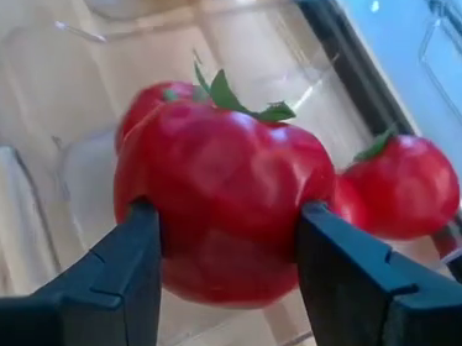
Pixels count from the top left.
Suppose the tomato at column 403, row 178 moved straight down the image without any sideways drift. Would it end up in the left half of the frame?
No.

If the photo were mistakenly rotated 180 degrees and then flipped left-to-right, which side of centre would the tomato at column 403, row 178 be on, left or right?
Right.

